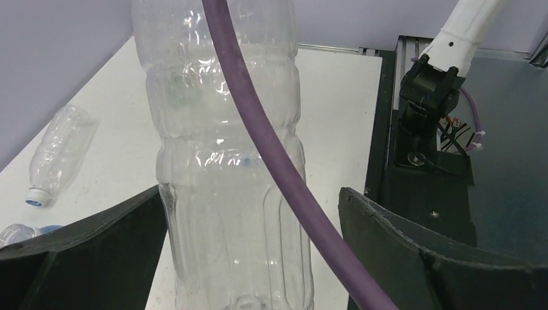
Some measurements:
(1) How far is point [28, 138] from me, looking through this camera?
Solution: 65.6 cm.
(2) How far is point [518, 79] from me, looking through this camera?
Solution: 66.5 cm.
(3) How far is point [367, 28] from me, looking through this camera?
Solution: 77.5 cm.
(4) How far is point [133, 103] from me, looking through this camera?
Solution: 70.3 cm.
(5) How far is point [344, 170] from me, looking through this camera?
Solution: 55.4 cm.
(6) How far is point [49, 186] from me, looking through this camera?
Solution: 54.9 cm.
